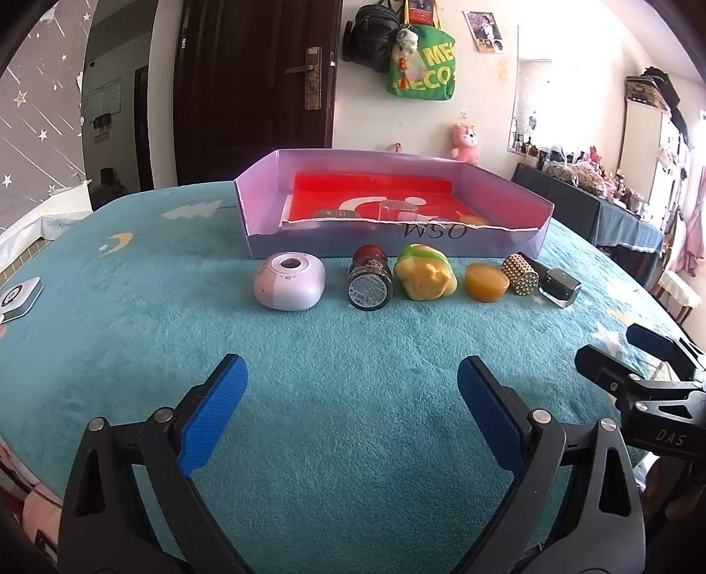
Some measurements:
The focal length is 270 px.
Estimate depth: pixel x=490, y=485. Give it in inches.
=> Pixel x=490, y=485 sits about 3.0 inches away.
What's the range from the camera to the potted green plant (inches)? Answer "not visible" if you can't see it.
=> not visible
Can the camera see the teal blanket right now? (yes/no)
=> Yes.
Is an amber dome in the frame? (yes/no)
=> Yes.
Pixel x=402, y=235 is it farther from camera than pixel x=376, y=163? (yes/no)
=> No.
